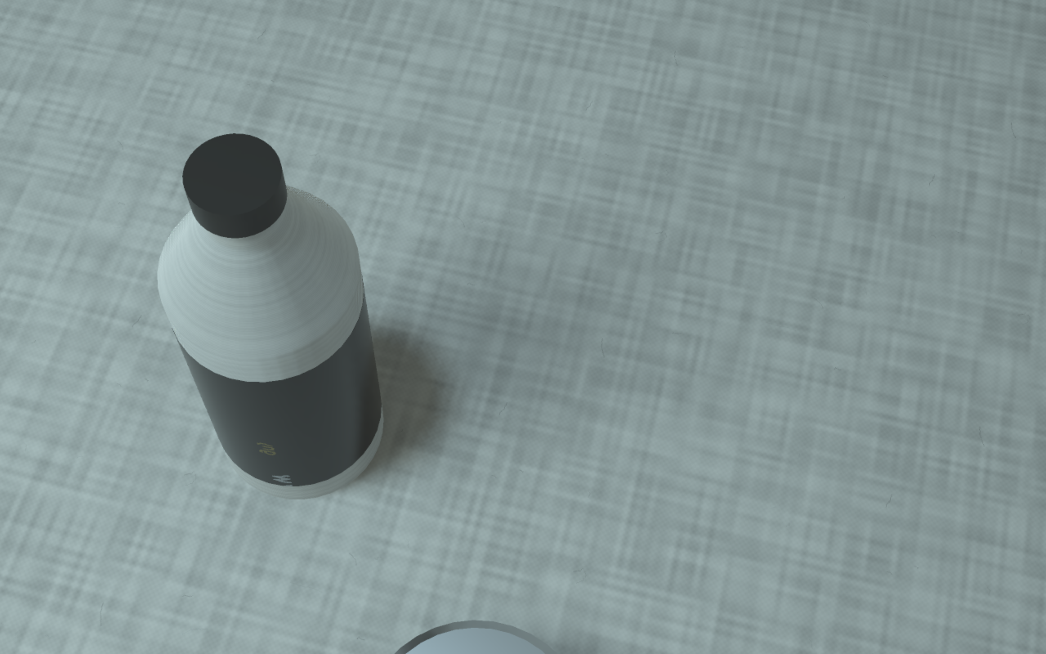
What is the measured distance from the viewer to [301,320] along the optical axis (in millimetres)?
455

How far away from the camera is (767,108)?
2.202 feet

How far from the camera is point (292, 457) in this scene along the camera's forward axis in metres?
0.532

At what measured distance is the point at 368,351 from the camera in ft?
1.698

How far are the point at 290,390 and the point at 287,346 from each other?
3.0 centimetres

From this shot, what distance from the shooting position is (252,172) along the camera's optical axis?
0.423 meters

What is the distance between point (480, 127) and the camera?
0.661 m

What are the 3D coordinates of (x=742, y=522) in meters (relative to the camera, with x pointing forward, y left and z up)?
(0.572, -0.090, -0.080)

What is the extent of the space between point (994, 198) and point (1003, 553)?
175 millimetres

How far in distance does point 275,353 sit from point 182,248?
4.5 centimetres

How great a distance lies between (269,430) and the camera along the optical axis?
1.671ft

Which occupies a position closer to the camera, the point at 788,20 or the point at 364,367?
the point at 364,367

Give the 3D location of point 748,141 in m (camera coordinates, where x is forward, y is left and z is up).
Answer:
(0.662, -0.107, 0.088)

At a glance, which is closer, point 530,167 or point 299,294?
point 299,294

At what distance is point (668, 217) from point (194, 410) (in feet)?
0.751

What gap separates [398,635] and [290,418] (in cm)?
10.5

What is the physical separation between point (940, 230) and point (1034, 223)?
0.045 m

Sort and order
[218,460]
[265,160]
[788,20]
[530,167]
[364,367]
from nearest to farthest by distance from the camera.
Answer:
[265,160]
[364,367]
[218,460]
[530,167]
[788,20]

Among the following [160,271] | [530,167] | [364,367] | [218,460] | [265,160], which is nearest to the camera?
[265,160]

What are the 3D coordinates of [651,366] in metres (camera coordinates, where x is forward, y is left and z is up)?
(0.604, -0.056, -0.017)

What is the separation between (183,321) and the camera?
0.458m

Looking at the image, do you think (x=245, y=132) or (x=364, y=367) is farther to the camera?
(x=245, y=132)

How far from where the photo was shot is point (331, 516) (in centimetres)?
56.9
